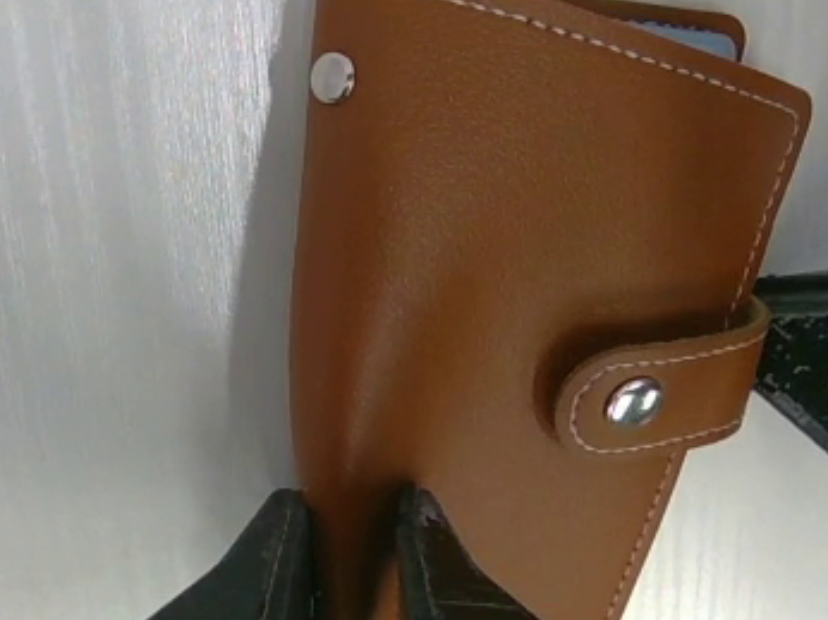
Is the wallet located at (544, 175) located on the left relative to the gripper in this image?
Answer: Nope.
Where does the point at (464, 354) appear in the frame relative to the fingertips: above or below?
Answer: The point at (464, 354) appears above the fingertips in the frame.
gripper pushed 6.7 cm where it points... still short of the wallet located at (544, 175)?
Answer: Nope.
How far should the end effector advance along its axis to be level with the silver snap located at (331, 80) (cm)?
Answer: 2.9 cm more.
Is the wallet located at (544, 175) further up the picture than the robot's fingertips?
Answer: Yep.
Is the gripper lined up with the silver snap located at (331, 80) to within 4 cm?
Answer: Nope.
